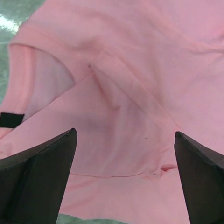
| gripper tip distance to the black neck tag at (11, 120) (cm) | 13.3 |
